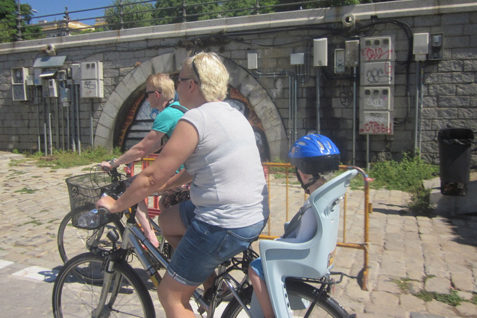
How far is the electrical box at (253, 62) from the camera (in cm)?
938.3
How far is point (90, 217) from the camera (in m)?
2.691
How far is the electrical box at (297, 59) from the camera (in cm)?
882.8
